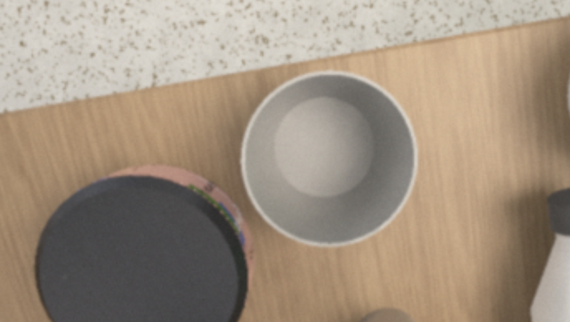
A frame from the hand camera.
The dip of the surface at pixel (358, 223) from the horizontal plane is 85 degrees.
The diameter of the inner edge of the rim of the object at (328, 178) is 6.1 cm.
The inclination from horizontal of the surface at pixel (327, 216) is 75 degrees.
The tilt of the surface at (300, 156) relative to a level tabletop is 0 degrees.
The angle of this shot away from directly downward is 8 degrees.
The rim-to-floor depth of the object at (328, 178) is 4.2 cm.
